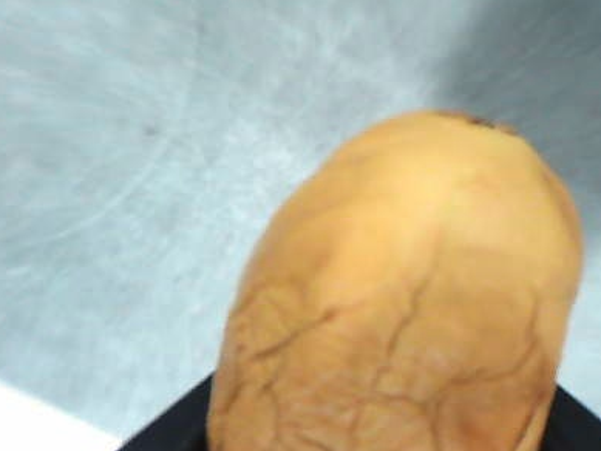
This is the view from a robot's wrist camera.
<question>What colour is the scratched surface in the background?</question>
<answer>The scratched surface is grey.</answer>
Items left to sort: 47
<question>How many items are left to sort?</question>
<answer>47 items</answer>
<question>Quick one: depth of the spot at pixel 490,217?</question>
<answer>8.5 centimetres from the camera.</answer>
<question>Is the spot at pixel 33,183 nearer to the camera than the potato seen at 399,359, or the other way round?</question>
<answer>The potato seen at 399,359 is the nearer one.</answer>
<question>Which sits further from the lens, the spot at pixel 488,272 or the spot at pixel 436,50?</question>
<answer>The spot at pixel 436,50 is further.</answer>
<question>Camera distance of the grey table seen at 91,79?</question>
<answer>19.3 centimetres or so.</answer>
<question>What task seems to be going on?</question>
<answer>Picking up or holding a potato-like item</answer>
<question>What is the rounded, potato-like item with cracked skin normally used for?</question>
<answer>Cooking and eating</answer>
